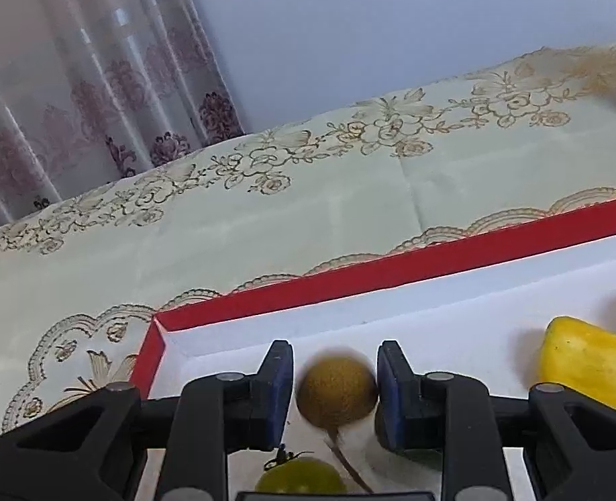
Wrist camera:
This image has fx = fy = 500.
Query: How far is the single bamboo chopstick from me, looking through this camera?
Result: I can't tell, because I don't see any single bamboo chopstick.
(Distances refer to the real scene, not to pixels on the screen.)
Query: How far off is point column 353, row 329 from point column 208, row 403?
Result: approx. 0.169 m
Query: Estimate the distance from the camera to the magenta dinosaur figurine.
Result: I can't spot any magenta dinosaur figurine.
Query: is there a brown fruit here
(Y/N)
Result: Y
